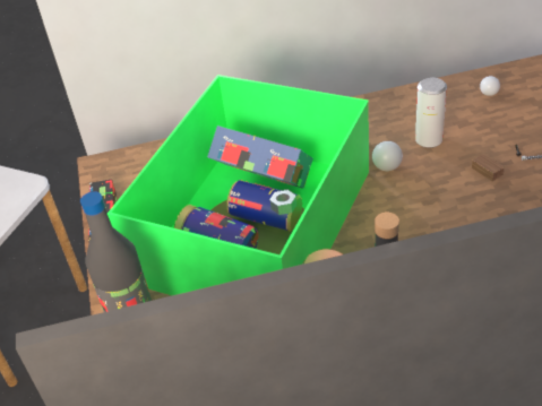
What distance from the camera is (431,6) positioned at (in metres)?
1.885

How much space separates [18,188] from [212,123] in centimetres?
90.6

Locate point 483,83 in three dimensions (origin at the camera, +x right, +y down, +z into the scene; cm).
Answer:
(44.0, -24.8, 161.9)

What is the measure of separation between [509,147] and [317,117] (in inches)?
15.11

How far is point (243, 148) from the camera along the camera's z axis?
55.55 inches

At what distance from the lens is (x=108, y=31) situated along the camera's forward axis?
1725 millimetres

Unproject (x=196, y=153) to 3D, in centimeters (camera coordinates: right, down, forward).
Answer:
(-14.1, -9.4, 146.3)

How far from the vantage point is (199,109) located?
56.60 inches

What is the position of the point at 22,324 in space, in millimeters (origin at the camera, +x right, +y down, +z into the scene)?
(-778, 378, 2409)

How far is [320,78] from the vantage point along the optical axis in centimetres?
194.7

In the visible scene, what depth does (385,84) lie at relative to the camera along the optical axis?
6.583 ft

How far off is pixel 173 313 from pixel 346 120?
0.707m

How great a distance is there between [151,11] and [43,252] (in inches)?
47.29

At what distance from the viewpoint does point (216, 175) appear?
5.014 ft

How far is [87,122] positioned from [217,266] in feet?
2.660

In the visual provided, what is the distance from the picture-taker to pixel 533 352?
40.94 inches

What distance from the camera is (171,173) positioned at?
1.388 meters
